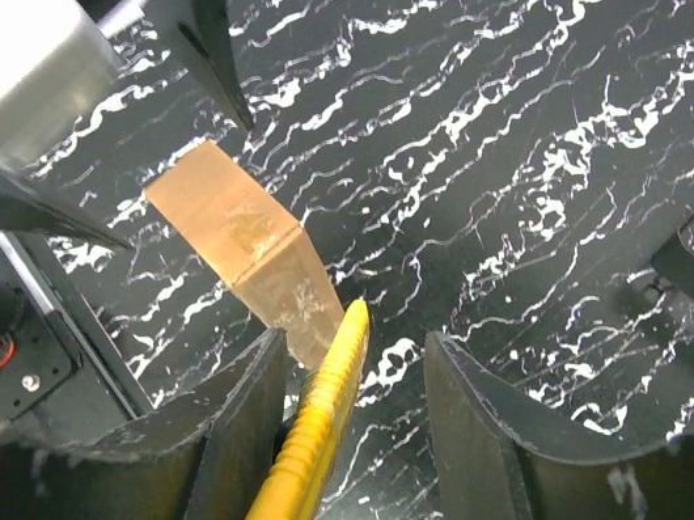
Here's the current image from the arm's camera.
What distance separates point (x=371, y=180) from the camera, in meters? Digits only. Answer: 0.507
What distance separates point (x=402, y=300) from the camera, in meters? Digits only. Answer: 0.450
What distance separates point (x=614, y=406) from the camera, in meters? Digits only. Answer: 0.389
What distance separates point (x=626, y=417) from the camera, in meters? Digits only. Answer: 0.385
What distance separates point (x=464, y=36) from the camera, in meters? Digits only. Answer: 0.571
